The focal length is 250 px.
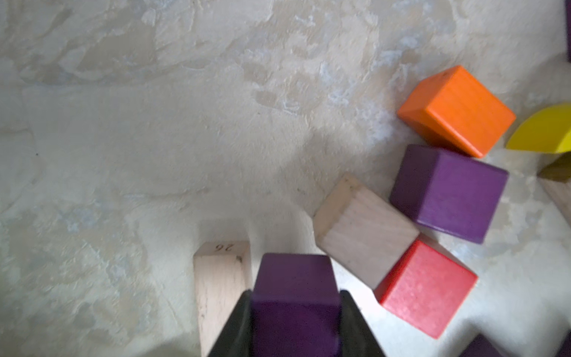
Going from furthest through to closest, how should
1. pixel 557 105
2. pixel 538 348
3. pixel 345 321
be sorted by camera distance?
pixel 538 348, pixel 557 105, pixel 345 321

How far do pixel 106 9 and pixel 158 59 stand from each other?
32 millimetres

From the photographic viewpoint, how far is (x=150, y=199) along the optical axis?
131 millimetres

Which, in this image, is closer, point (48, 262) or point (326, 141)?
point (326, 141)

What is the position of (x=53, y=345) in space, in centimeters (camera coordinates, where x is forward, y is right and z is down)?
(15.0, -12.7, 8.5)

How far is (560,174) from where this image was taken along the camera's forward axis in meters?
0.107

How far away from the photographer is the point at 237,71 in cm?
11.6

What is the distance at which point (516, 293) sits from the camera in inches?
4.97

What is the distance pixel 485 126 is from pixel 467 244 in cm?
6.3

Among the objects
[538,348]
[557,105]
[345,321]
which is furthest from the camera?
[538,348]

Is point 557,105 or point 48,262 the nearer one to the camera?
point 557,105

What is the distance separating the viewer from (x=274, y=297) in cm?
8.0

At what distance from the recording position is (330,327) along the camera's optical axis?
0.078 meters

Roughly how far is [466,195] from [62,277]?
0.198 metres

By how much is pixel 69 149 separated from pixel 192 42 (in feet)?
0.263

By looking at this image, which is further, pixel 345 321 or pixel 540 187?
pixel 540 187

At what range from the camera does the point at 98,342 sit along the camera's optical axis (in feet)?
0.485

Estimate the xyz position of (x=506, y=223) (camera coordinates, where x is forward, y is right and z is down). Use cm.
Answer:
(12.0, 10.9, 2.0)

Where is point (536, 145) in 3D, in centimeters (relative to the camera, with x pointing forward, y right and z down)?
(9.9, 10.5, -1.3)

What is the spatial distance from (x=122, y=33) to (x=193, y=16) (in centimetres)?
3.5

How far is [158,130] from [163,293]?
80 millimetres

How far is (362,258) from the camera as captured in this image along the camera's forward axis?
3.86 inches

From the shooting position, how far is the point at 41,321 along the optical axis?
14.8cm
